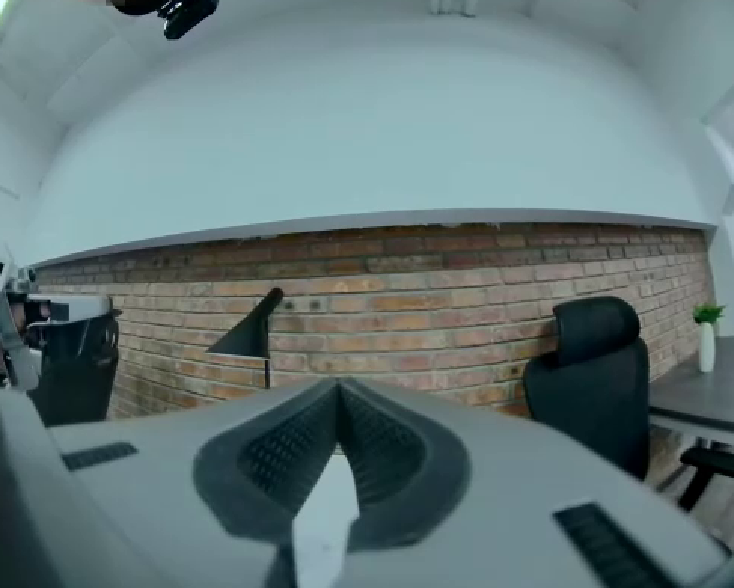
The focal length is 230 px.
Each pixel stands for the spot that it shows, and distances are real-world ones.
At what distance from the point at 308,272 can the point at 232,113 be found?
0.74 meters

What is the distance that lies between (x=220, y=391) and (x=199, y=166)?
824 mm

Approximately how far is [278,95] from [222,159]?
0.35 m

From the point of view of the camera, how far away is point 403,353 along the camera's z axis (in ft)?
2.23

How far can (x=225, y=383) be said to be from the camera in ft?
2.20

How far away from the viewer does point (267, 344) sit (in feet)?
1.69

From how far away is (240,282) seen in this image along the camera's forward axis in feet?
2.35

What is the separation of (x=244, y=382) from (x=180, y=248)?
24.00 inches

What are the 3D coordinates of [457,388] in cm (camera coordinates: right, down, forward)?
(27.4, 28.4, 66.2)

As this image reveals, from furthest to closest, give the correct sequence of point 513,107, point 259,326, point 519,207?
point 513,107
point 519,207
point 259,326

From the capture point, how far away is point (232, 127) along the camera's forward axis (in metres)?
0.64

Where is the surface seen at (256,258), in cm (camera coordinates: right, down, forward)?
(-38.1, -11.9, 72.4)

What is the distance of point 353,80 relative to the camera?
0.66 metres

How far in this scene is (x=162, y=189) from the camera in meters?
0.62

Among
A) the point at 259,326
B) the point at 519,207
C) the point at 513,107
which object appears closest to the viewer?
the point at 259,326

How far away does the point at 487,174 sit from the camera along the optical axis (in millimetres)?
594

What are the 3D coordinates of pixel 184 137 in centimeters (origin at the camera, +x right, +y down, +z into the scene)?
(-76.7, -65.7, 64.8)

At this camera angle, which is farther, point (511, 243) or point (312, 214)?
point (511, 243)

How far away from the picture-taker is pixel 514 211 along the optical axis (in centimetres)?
60.5

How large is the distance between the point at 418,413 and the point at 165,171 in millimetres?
1131

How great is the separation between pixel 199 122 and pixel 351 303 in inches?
39.73

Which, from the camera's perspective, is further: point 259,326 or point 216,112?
point 216,112
